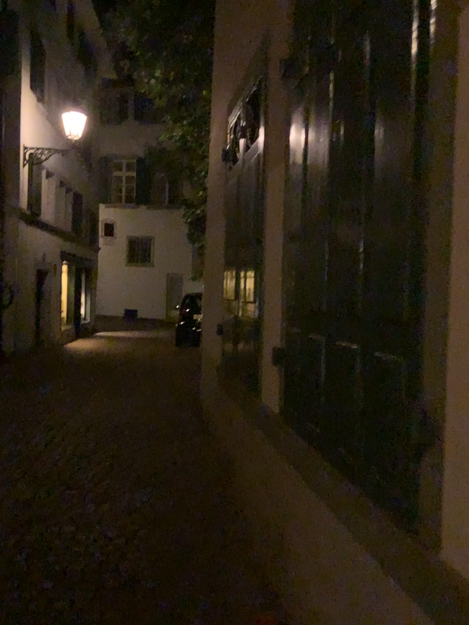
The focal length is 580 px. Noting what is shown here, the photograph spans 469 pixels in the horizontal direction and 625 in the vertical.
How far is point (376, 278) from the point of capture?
183 centimetres

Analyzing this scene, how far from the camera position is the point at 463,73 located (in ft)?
4.40

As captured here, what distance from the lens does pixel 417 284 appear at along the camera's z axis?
1573mm

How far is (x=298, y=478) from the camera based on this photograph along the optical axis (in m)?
2.57

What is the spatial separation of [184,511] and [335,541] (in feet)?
6.53

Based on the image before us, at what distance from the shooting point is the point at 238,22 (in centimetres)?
449

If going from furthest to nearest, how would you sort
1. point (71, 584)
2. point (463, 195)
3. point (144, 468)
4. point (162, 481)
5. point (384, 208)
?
point (144, 468)
point (162, 481)
point (71, 584)
point (384, 208)
point (463, 195)

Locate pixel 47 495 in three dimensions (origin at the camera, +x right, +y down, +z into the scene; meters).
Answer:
(-1.34, 1.31, 4.11)

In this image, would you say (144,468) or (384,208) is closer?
(384,208)

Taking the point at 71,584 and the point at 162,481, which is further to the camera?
the point at 162,481

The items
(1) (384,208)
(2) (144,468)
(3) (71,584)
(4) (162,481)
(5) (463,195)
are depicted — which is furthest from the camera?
(2) (144,468)

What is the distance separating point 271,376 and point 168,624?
4.28 feet

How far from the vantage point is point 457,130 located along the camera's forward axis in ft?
4.50

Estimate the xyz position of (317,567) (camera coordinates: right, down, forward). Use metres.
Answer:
(0.33, 1.01, 2.28)

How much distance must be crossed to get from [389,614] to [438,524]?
0.39 metres

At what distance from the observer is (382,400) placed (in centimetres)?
178

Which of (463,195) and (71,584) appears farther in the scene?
(71,584)

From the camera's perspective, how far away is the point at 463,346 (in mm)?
1355

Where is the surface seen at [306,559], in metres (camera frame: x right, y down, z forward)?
(0.30, 1.04, 2.43)

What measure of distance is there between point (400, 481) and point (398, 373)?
1.01ft

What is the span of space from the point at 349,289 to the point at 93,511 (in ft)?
8.67

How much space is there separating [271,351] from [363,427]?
130 centimetres

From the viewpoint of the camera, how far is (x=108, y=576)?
3010mm
